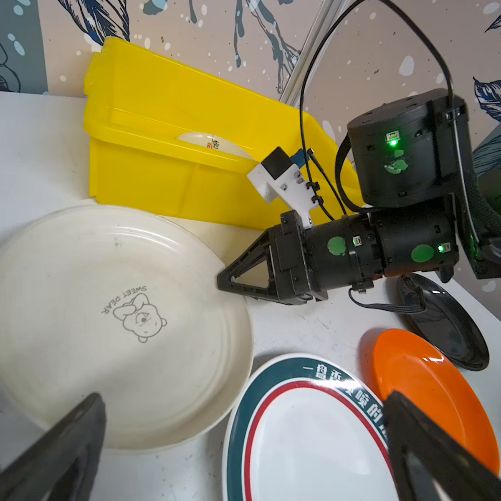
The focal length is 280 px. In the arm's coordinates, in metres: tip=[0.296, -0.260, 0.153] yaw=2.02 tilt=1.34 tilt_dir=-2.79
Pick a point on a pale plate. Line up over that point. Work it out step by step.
Pale plate: at (107, 314)
Spot straight below the gripper: (157, 495)
Offset right in the picture: about -0.067 m
Offset up in the picture: about 0.110 m
Picture right, in the arm's axes = (cos(yaw), sin(yaw)) = (cos(2.02), sin(2.02)) = (-0.434, 0.901)
Picture up, in the arm's axes = (-sin(yaw), cos(yaw)) = (-0.901, -0.434)
Move = offset right * picture right + offset up * picture up = -0.067 * (-0.434, 0.901) + 0.110 * (-0.901, -0.434) = (-0.070, -0.108) m
New position = tip + move = (0.296, -0.260) + (-0.070, -0.108) = (0.226, -0.368) m
Length of the move = sqrt((-0.070)^2 + (-0.108)^2) = 0.129 m
Lined up already (within 0.02 m)? 0.129 >= 0.02, so no
